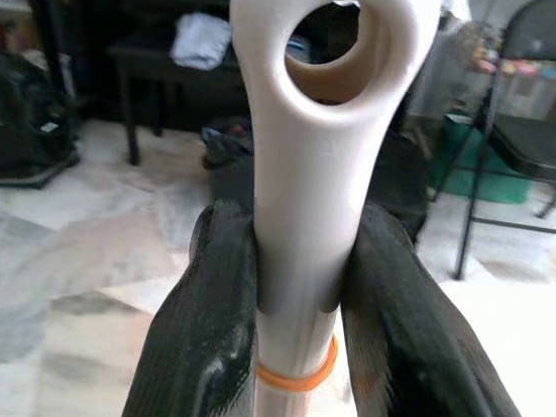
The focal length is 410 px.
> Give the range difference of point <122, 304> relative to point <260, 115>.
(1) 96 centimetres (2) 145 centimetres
(1)
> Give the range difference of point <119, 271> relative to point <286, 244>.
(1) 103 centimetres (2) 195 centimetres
(1)
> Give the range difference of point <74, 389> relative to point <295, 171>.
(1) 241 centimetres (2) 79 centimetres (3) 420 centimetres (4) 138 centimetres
(2)
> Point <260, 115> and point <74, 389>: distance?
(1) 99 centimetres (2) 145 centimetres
(1)
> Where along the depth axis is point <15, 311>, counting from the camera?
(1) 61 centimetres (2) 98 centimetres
(2)
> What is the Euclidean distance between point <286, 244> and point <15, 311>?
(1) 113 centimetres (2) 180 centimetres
(1)
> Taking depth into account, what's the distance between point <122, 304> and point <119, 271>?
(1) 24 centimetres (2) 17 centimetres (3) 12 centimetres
(3)
